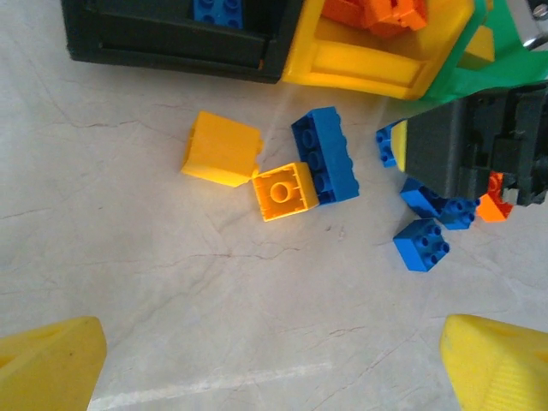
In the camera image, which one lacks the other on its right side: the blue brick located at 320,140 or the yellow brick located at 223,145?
the blue brick
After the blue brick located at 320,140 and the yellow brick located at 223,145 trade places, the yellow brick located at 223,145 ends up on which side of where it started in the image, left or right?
right
